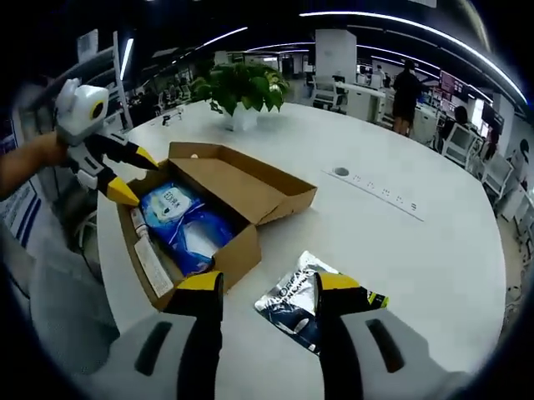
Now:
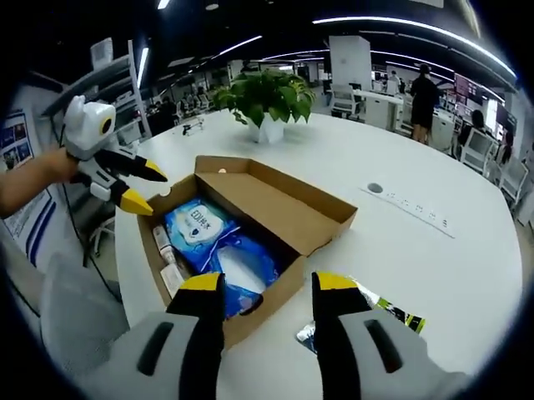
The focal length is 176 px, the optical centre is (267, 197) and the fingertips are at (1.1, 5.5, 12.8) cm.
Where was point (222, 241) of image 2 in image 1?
[188, 216]
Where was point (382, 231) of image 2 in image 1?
[343, 210]
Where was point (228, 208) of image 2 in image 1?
[196, 188]
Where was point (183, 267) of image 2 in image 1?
[156, 243]
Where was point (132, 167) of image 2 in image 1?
[123, 153]
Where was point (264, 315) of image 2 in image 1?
[227, 285]
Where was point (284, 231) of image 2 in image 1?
[242, 206]
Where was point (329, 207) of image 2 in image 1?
[289, 187]
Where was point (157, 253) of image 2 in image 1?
[133, 232]
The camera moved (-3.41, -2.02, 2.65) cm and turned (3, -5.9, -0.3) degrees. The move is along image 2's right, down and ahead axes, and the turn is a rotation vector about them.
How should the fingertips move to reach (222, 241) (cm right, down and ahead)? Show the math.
In image 1: (188, 216)
Lens distortion: small
Corrected for the turn = (188, 216) rotated by (-3, 5.9, 0.3) degrees = (208, 224)
Disparity in y = 224 - 241 = -17 px
Pixels from centre = 224 - 197 = 27 px
Depth = (focal length * move down - pixels from centre * move ahead) / disparity = (176 * (-2.02) - 27 * 2.65) / (-17) = (-355.52 - 71.55) / (-17) = -427.07 / (-17) = 25.1 cm
Right of the camera ≈ -6.7 cm
Down from the camera ≈ 6.6 cm
From the fingertips = (right, down, depth) - fingertips = (-6.7, 6.6, 25.1) - (1.1, 5.5, 12.8) = (-7.8, 1.1, 12.3) cm
Would closing now pinch that exact spot? no
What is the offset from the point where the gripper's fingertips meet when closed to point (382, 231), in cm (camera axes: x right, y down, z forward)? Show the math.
In image 1: (343, 210)
Lens distortion: too large to triangulate
Estimated depth ≈ 28.0 cm
Right of the camera ≈ 22.0 cm
Down from the camera ≈ 6.6 cm
From the fingertips = (right, down, depth) - fingertips = (22.0, 6.6, 28.0) - (1.1, 5.5, 12.8) = (20.9, 1.1, 15.2) cm
Would closing now pinch that exact spot? no
